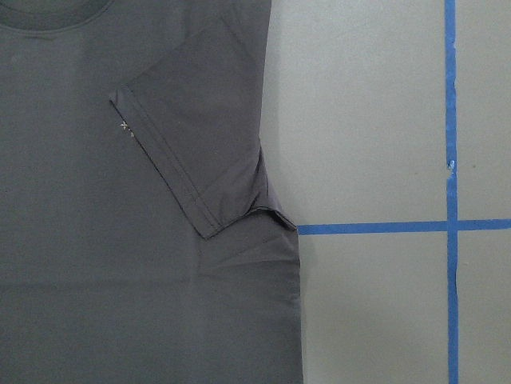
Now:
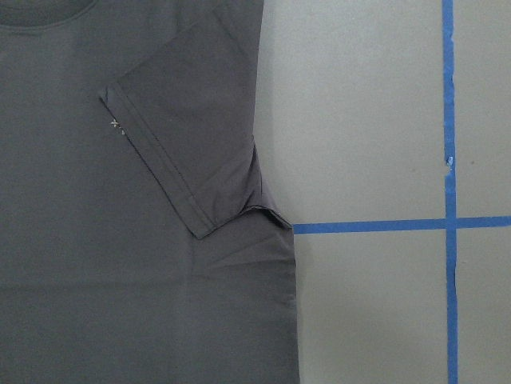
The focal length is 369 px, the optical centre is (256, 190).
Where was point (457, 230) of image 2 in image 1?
[459, 232]
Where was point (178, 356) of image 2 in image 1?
[183, 354]
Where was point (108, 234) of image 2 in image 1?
[116, 234]
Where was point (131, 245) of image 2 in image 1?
[138, 244]
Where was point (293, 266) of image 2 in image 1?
[297, 266]
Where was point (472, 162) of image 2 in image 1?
[473, 166]
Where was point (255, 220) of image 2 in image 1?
[260, 221]
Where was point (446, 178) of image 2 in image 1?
[448, 181]
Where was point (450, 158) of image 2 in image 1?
[452, 161]
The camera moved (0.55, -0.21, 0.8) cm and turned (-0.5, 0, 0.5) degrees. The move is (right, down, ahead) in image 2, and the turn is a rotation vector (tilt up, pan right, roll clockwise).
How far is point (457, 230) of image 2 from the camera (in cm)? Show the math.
Same point in image 1: (459, 232)
Lens distortion: small
With the camera's turn undone = (459, 232) rotated by (0.5, 0, -0.5) degrees = (459, 227)
Shift in y = 227 - 230 = -3 px, too small to triangulate
Depth ≈ 35.1 cm
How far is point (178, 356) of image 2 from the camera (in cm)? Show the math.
Same point in image 1: (183, 354)
Lens distortion: small
With the camera's turn undone = (183, 354) rotated by (0.5, 0, -0.5) degrees = (185, 351)
Shift in x = 185 - 178 = 7 px, too small to triangulate
Depth ≈ 36.7 cm
